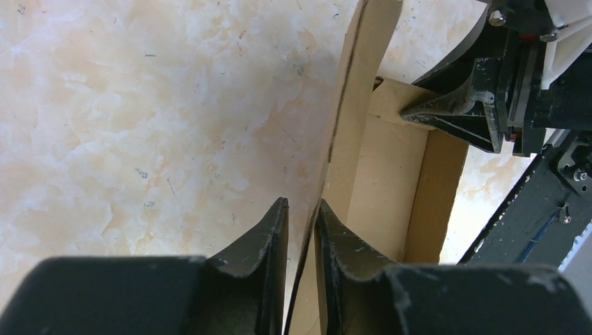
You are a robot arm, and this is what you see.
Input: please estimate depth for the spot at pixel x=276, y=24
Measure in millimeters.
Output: 248
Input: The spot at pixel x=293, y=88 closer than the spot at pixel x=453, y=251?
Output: yes
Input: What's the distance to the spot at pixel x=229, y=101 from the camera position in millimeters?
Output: 247
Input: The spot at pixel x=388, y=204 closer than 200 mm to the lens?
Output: no
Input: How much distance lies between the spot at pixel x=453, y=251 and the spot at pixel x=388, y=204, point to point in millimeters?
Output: 103
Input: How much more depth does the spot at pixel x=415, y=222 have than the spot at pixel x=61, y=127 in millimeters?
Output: 75
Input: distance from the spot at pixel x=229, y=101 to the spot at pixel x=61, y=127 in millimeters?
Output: 122
